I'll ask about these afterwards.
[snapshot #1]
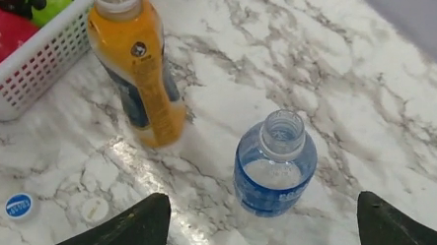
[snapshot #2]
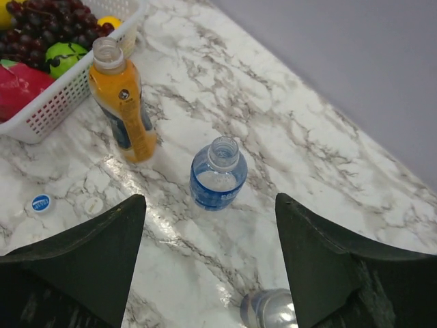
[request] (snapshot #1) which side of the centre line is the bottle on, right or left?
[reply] Left
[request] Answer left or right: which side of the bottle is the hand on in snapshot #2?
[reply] Right
